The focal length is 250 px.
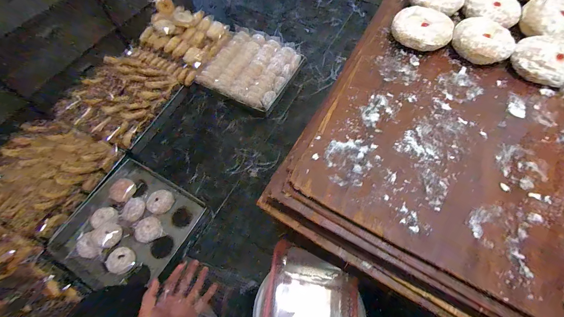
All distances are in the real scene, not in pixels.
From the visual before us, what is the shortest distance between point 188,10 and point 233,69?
386 mm

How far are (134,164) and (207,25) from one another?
766 mm

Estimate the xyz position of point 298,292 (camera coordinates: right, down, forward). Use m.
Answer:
(0.068, 0.536, 1.009)

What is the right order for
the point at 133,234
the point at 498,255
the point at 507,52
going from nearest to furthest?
1. the point at 498,255
2. the point at 507,52
3. the point at 133,234

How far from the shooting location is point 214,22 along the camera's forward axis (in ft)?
4.183

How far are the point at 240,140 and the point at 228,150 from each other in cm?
8.6

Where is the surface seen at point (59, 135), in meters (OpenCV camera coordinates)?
(-0.911, -0.095, 1.029)

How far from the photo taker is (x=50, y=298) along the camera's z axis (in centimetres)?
81.3

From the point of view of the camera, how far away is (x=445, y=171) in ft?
1.019

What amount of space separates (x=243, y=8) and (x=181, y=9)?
46.2cm

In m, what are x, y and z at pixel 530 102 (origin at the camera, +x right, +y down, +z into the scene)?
(0.349, -0.079, 0.353)

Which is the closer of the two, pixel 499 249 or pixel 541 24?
pixel 499 249

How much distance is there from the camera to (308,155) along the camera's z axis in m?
0.326

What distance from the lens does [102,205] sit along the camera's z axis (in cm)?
102.3

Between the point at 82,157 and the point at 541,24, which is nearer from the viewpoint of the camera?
the point at 541,24

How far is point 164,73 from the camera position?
120.5cm

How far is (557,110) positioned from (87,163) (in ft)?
4.314

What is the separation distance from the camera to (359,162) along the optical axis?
319 mm

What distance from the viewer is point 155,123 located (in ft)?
3.807

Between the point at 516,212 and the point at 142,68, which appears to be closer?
the point at 516,212

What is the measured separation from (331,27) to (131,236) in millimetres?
1460

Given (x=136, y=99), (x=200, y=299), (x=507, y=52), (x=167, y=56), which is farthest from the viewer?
(x=167, y=56)

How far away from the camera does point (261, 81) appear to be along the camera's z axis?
47.08 inches
